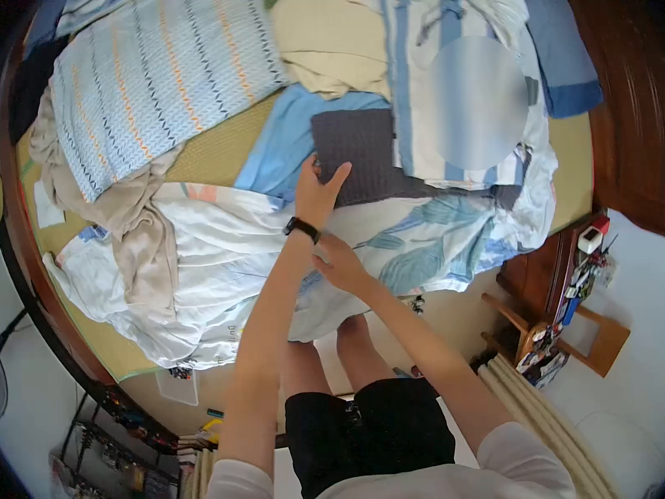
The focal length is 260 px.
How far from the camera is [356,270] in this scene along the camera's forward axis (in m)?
0.420

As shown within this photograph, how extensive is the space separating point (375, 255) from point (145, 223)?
48.7cm

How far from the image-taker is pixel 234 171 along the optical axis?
0.449 meters

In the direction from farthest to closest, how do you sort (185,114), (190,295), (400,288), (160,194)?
1. (400,288)
2. (190,295)
3. (160,194)
4. (185,114)

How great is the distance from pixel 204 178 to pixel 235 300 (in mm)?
255

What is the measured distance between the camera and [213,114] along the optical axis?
0.369 m

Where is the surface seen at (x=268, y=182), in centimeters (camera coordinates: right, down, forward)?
(-11.4, -11.9, 43.8)

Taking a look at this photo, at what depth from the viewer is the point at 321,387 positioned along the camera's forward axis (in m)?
0.543

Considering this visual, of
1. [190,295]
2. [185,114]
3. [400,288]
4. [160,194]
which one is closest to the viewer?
[185,114]

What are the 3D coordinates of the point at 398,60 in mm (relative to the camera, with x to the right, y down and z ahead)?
(117, -348, 365)

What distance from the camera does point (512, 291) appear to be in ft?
3.778

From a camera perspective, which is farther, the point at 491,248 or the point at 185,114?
the point at 491,248

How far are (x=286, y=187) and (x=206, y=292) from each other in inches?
10.44

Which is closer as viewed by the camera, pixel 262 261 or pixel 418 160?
pixel 418 160

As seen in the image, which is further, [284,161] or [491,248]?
[491,248]

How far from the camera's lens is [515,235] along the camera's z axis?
595mm

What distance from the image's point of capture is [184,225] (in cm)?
43.5

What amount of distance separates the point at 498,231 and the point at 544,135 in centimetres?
32.8

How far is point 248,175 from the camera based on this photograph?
43.6 cm

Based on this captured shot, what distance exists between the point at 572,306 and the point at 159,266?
1491mm

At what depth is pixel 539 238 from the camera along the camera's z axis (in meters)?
0.602

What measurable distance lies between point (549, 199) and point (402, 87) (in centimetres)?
58.4

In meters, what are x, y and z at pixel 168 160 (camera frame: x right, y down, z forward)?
(-0.311, -0.170, 0.391)
